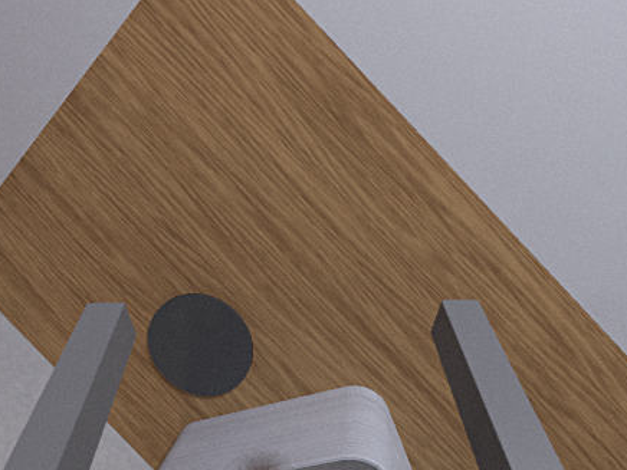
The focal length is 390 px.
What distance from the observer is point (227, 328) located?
0.312m

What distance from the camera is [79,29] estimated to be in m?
0.266

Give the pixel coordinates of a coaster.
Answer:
(200, 344)

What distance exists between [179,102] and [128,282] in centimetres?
15.3

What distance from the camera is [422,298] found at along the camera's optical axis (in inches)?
11.41

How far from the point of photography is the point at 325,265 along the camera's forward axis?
29.2 cm

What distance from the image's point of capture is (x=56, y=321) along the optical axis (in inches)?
13.28

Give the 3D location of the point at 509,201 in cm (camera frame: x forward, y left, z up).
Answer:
(26.4, -12.8, 2.3)

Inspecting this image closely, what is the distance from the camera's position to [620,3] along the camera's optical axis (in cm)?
22.7

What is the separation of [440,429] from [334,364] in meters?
0.093

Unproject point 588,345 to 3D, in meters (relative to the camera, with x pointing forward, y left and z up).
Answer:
(0.284, -0.186, -0.074)

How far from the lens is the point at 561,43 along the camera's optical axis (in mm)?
236

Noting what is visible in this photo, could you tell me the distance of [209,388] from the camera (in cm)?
33.0
